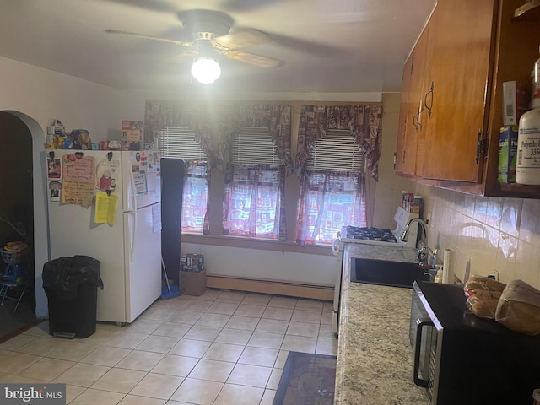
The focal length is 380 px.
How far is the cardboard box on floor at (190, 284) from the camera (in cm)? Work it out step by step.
Edges: (178, 282), (206, 282)
Physical size ≈ 31.0 cm
Size in the image = 206 − 178 = 28 px
Distance from the camera = focal length × physical size ÷ size in the image = 380 × 31.0 ÷ 28 = 420.7 cm
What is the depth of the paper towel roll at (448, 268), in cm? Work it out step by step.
Edges: (449, 248), (447, 283)
Physical size ≈ 18.1 cm
Size in the image = √((449 − 447)² + (283 − 248)²) = 35 px
Distance from the camera = focal length × physical size ÷ size in the image = 380 × 18.1 ÷ 35 = 196.5 cm
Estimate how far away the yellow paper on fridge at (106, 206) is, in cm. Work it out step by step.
Edges: (106, 192), (106, 224)
Physical size ≈ 27.3 cm
Size in the image = 224 − 192 = 32 px
Distance from the camera = focal length × physical size ÷ size in the image = 380 × 27.3 ÷ 32 = 324.2 cm
